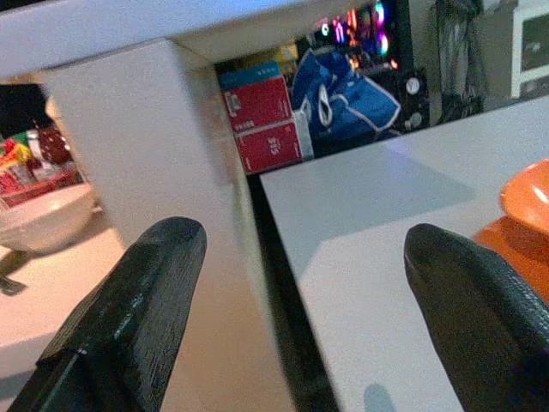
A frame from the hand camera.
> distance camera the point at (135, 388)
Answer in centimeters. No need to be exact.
6
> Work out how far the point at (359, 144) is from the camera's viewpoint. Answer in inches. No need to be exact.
37
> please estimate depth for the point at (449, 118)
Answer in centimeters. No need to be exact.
110
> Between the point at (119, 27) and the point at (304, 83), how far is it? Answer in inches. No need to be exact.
29
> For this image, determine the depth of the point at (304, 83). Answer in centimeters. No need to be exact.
91
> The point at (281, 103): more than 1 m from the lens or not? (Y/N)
N
